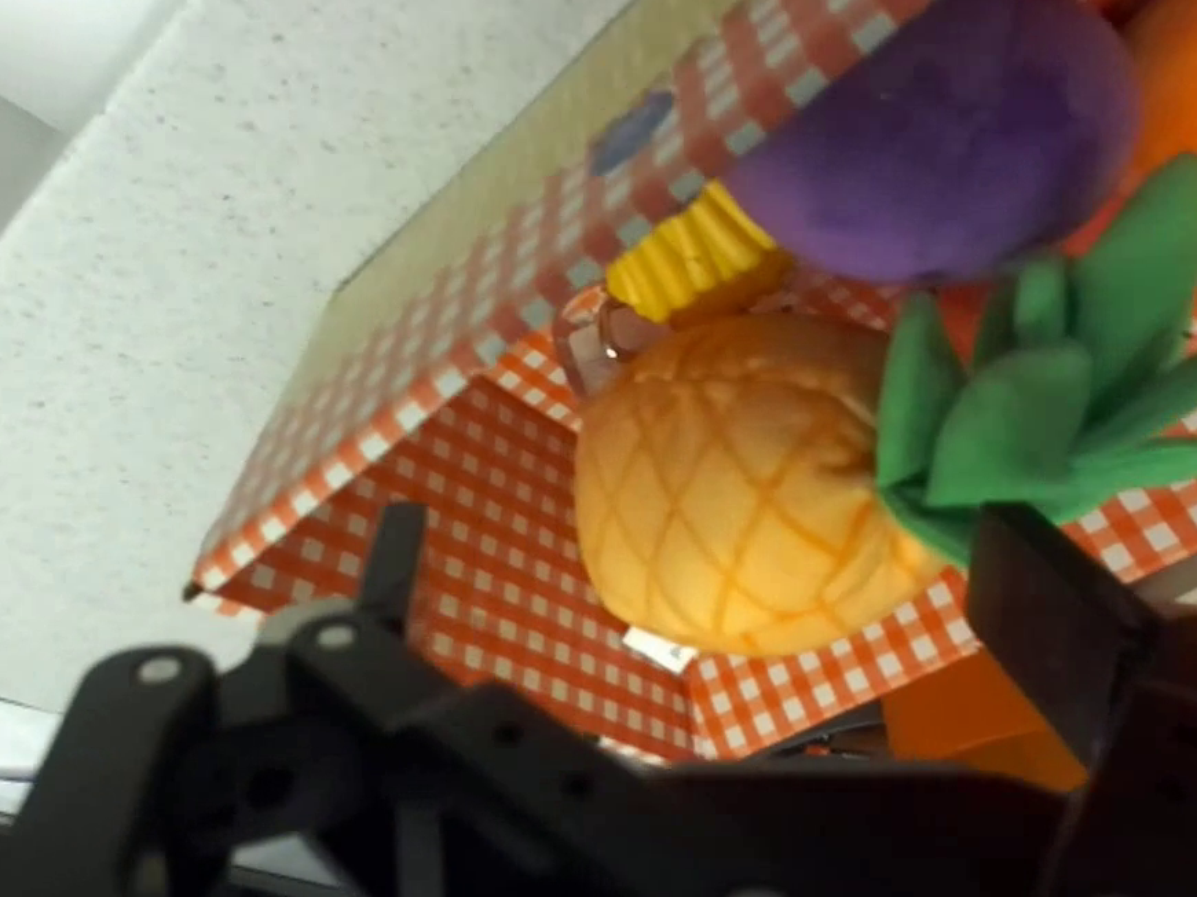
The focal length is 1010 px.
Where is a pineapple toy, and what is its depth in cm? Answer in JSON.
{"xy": [745, 502], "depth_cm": 20.9}
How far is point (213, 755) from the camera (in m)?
0.11
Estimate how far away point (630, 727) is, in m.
0.30
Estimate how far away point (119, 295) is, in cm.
28.0
